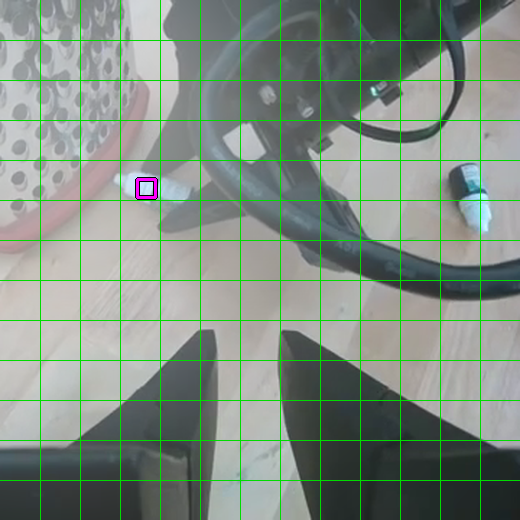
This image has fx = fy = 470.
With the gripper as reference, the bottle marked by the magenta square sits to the left.
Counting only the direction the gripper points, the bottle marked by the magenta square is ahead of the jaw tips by 18.3 centimeters.
